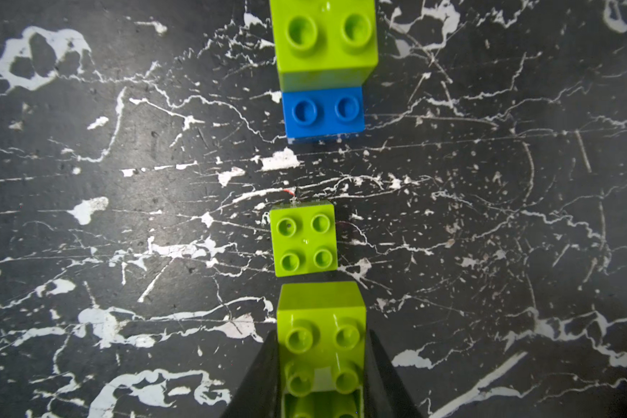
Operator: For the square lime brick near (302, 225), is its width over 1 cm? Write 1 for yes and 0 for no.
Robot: 1
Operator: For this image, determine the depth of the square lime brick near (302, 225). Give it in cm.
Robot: 11.8 cm.
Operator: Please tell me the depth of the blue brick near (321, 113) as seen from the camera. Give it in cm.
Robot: 9.4 cm.
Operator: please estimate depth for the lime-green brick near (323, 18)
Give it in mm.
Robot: 72 mm.
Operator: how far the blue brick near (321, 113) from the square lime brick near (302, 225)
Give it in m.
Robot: 0.050 m.
